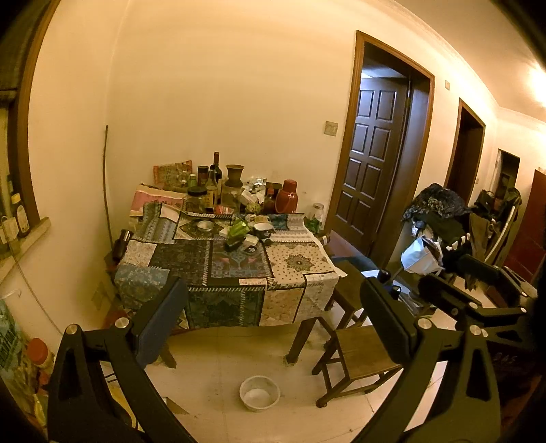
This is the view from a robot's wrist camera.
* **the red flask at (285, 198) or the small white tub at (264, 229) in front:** small white tub
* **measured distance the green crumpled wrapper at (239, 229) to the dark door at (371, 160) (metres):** 1.702
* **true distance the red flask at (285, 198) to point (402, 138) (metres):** 1.388
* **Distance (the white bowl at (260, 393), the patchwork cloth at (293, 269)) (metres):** 0.719
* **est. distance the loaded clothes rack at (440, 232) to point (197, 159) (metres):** 1.784
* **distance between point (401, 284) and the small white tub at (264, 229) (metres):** 1.510
